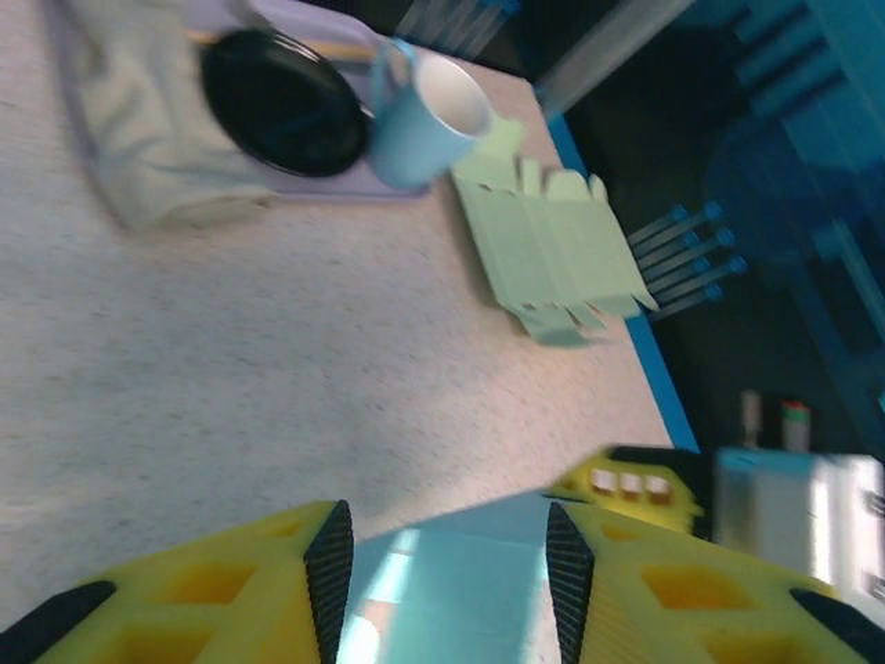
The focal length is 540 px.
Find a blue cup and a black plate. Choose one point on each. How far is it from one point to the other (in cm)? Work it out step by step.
Blue cup: pixel (432, 121), depth ≈ 43.9 cm
Black plate: pixel (284, 104), depth ≈ 46.8 cm
Offset across the image ≈ 13.3 cm
Depth offset = 46.8 - 43.9 = 2.9 cm
Straight-line distance = √(offset across the image² + depth offset²) = √(13.3² + 2.9²) = 13.6 cm
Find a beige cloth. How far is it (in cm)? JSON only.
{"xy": [170, 169], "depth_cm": 35.4}
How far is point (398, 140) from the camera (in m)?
0.47
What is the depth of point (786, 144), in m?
0.60
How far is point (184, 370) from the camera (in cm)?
35.4
